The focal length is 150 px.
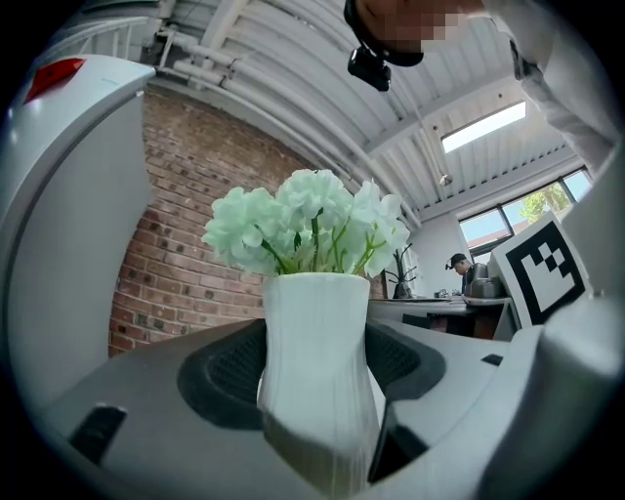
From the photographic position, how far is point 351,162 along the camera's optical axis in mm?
1407

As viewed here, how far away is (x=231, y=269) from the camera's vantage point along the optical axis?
697 mm

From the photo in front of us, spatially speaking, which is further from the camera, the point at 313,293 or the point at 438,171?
the point at 438,171

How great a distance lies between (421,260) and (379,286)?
4.211 ft

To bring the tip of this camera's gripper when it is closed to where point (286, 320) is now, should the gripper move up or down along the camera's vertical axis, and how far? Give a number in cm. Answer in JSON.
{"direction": "up", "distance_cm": 1.9}

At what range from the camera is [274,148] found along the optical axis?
3.790 ft

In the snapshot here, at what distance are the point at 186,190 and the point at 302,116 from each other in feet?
3.610

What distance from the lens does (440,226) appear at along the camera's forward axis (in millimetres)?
2119

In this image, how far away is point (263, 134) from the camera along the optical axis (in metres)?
1.112

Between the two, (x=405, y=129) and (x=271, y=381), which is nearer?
(x=271, y=381)

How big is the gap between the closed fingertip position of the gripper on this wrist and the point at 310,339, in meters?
0.051

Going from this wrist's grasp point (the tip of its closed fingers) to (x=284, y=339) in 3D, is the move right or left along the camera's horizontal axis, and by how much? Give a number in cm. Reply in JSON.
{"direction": "left", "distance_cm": 2.2}

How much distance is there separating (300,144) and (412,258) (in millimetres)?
1944

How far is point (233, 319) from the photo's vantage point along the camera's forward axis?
0.628 metres

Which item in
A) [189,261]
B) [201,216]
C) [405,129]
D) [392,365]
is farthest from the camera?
[405,129]

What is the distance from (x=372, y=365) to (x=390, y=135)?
194.0 cm

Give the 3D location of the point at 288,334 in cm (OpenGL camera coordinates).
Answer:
(-1.2, -4.1, -6.4)

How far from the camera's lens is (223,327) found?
0.061 metres

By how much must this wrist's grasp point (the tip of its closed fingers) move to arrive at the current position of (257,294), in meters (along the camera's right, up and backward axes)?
(-0.308, -0.193, -0.635)

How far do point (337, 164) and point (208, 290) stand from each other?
157.4 centimetres

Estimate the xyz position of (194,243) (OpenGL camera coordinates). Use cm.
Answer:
(-57.7, 2.5, -60.6)

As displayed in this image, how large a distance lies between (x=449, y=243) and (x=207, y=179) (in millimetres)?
3149

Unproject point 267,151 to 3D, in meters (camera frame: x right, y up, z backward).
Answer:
(-0.388, 0.817, -1.081)

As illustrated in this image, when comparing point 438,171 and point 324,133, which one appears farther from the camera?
point 438,171

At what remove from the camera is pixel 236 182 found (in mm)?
838

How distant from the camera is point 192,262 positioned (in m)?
0.581

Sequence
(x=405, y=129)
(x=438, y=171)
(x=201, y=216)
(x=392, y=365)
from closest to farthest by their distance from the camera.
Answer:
(x=392, y=365) → (x=201, y=216) → (x=405, y=129) → (x=438, y=171)
